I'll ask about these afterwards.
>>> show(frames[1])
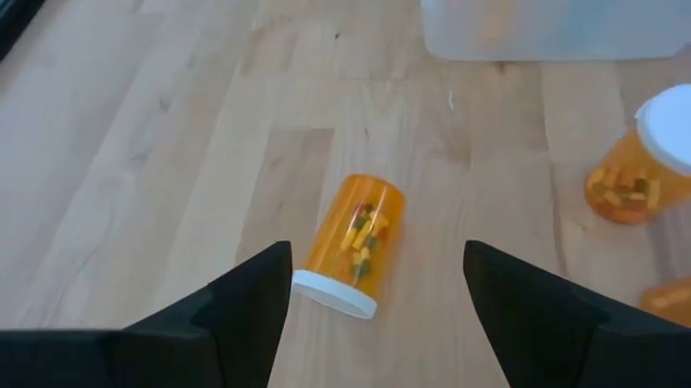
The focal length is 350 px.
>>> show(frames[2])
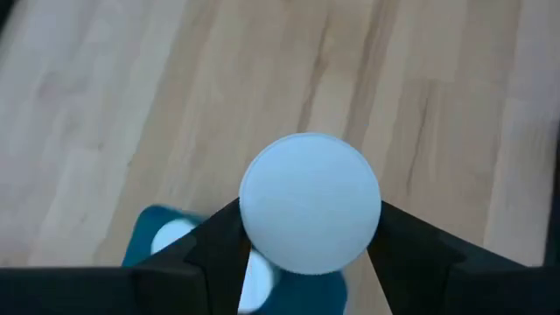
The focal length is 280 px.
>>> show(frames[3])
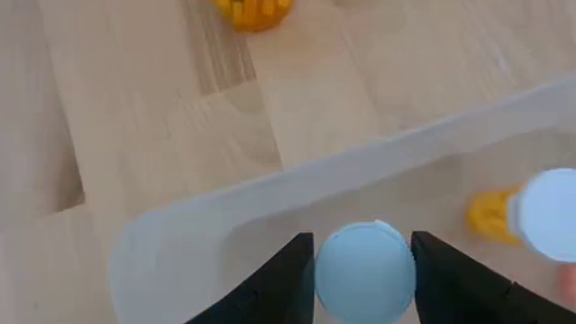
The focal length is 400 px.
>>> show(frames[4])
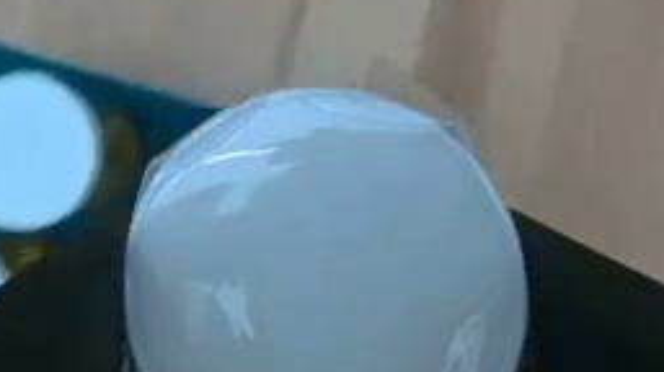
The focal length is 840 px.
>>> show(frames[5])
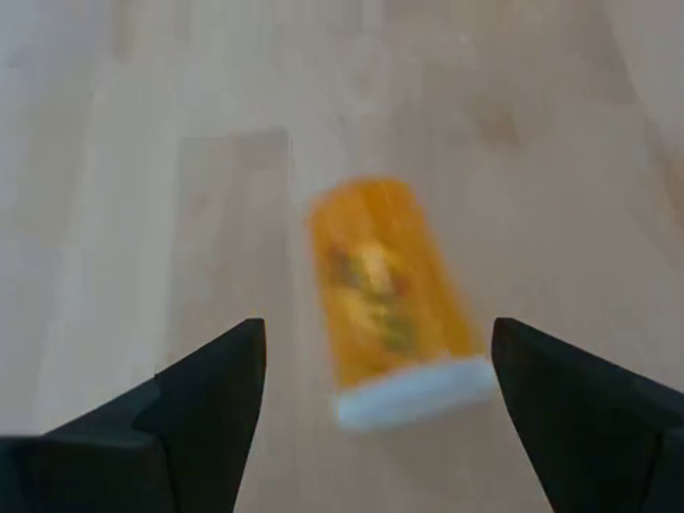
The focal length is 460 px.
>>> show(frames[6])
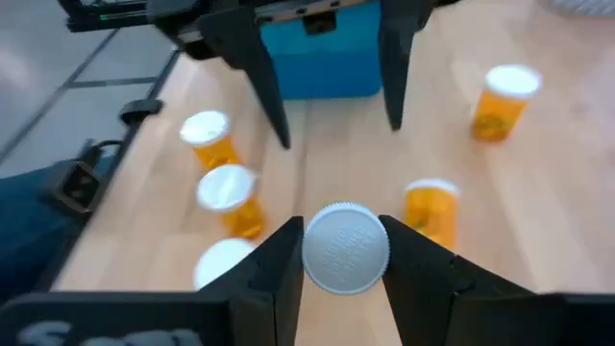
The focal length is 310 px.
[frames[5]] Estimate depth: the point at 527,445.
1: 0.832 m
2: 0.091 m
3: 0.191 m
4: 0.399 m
2
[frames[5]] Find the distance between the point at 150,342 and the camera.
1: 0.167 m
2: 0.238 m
1
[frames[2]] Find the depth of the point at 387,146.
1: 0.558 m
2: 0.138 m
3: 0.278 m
3
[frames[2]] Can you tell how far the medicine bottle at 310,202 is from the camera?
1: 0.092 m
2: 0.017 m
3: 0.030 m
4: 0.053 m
1
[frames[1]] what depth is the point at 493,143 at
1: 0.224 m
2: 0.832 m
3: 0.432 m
1
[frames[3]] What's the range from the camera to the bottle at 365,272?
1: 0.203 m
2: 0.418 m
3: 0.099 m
3
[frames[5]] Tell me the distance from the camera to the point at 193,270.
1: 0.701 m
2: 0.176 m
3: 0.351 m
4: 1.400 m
2
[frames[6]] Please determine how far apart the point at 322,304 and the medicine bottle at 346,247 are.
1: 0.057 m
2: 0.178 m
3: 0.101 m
2
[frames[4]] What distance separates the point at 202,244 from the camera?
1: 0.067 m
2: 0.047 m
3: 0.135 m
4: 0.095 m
4
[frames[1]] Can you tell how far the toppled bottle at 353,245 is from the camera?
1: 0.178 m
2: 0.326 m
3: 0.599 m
1
